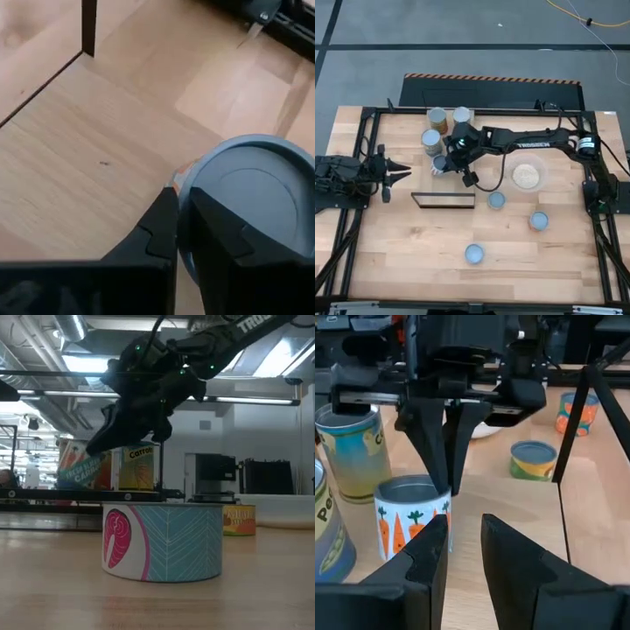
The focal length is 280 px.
Please report the distance between the lens and pixel (364, 484). Give it in cm.
29.0 centimetres

is pixel (506, 568) behind the carrot label at (407, 520) depth-wise
Yes or no?
no

Depth estimate for pixel (563, 356), please. Give it in cm.
103.5 centimetres

Can you tell if pixel (542, 377) is more than 200 centimetres away from the camera? Yes or no?
no

How distant is the carrot label at (407, 520) from pixel (506, 568) in cm?
13.0 centimetres

